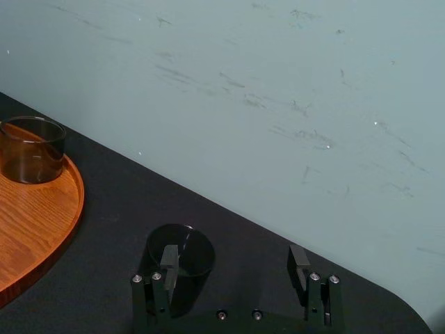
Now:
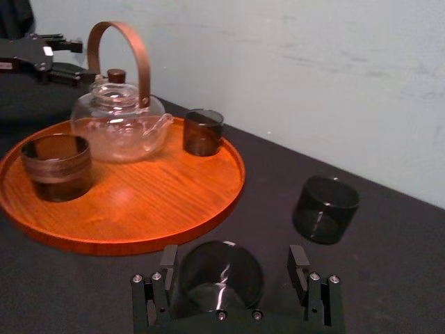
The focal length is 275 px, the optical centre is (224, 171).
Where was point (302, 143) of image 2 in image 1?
[176, 169]
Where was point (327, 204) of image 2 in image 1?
hidden
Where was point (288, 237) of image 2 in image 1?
[119, 312]
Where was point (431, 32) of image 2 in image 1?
[303, 69]
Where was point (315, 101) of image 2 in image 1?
[190, 124]
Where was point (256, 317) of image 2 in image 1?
on the gripper
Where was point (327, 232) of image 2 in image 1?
hidden
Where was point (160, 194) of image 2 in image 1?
out of view
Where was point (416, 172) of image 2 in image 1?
[287, 210]
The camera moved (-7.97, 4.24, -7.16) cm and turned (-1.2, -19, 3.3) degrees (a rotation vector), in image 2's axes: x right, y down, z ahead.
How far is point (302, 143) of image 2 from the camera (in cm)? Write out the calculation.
Match in image 1: (176, 169)
Lens distortion: small
Corrected for the turn = (176, 169) rotated by (1.2, 19, -3.3) degrees = (268, 163)
Disparity in x = 268 - 302 = -34 px
Pixels from centre = 268 - 224 = 44 px
Depth = (focal length * move right - pixels from centre * move ahead) / disparity = (275 * (-7.97) - 44 * (-7.16)) / (-34) = (-2191.75 - (-315.04)) / (-34) = -1876.71 / (-34) = 55.2 cm
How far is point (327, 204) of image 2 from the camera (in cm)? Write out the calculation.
Match in image 1: hidden, so can't triangulate
Depth by eye ≈ 30.6 cm
